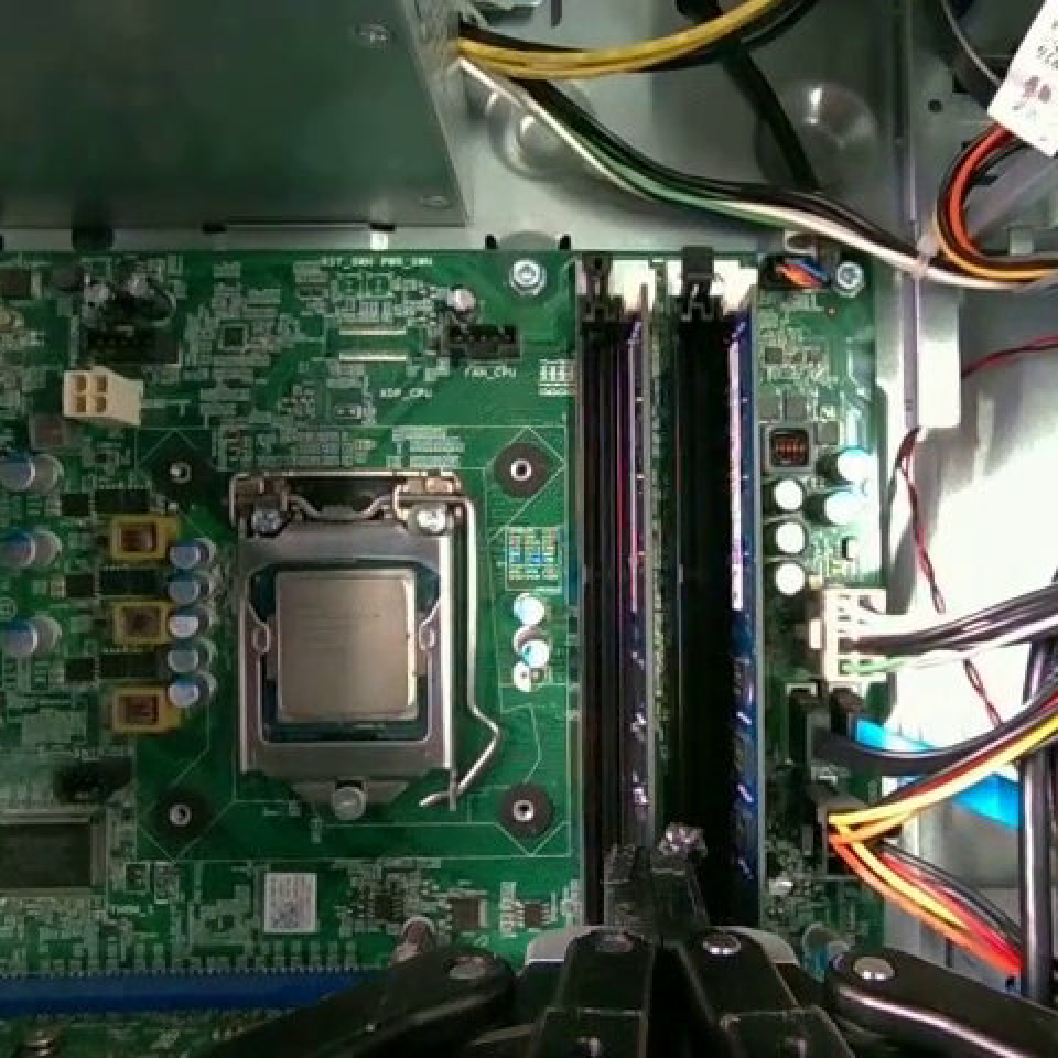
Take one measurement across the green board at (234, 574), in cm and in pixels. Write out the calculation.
True size ~ 15.7 cm
Opposite edges: (231, 256), (238, 968)
Size in the image = sqrt((238 - 231)**2 + (968 - 256)**2) = 712 px
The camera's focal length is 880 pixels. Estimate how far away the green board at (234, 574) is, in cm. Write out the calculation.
Distance from the camera = focal length * true size / size in the image = 880 * 15.7 / 712 = 19.4 cm
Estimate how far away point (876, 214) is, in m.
0.208
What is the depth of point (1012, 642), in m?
0.151
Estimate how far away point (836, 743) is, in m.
0.168
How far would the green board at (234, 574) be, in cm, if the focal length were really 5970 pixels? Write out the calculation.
Distance from the camera = focal length * true size / size in the image = 5970 * 15.7 / 712 = 131.6 cm
